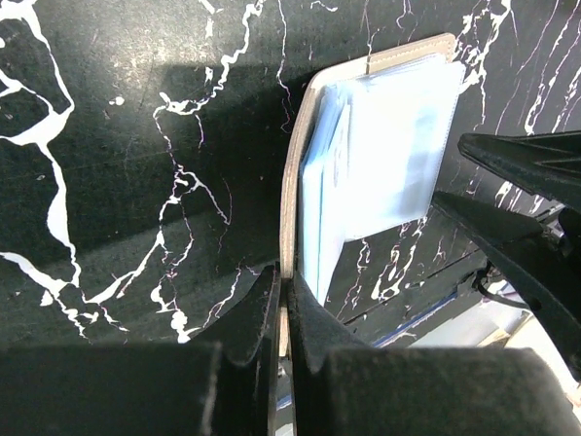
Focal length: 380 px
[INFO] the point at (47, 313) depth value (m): 0.149
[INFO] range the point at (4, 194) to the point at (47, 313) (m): 0.056
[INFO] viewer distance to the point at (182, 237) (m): 0.168
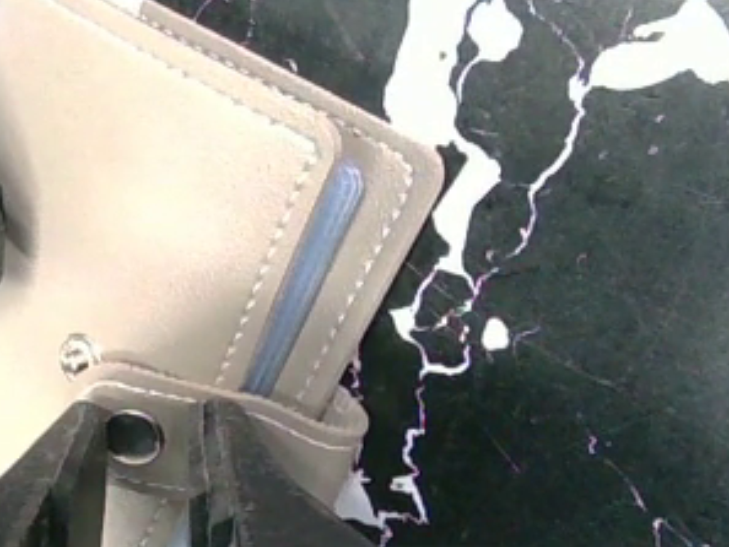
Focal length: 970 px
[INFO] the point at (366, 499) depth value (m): 0.158
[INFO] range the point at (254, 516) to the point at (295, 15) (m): 0.085
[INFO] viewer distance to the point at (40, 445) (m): 0.114
